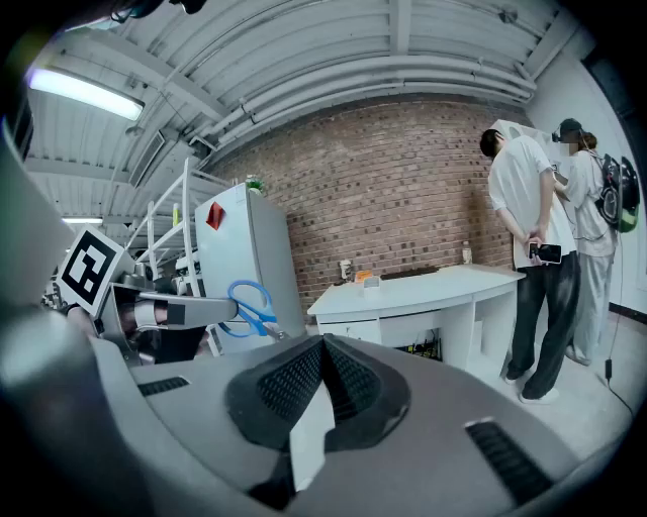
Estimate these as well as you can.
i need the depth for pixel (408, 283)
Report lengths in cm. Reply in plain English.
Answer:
Relative to the camera, pixel (408, 283) sits at a depth of 89.1 centimetres.
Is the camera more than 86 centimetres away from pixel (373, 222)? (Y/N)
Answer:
Y
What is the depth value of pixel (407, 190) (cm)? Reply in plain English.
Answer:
From the viewpoint of this photo, pixel (407, 190) is 110.2 centimetres away.
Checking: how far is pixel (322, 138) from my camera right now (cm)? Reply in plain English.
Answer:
In camera coordinates, pixel (322, 138) has a depth of 124.3 centimetres.
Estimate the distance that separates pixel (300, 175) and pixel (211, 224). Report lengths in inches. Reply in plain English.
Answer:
The vector from pixel (300, 175) to pixel (211, 224) has a length of 35.4 inches.
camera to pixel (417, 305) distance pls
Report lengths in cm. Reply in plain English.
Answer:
From the lens, pixel (417, 305) is about 59.7 centimetres away.
